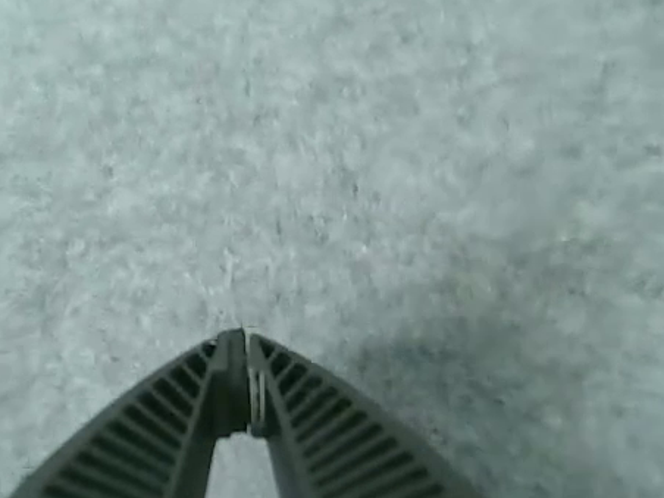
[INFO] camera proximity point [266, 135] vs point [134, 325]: point [134, 325]
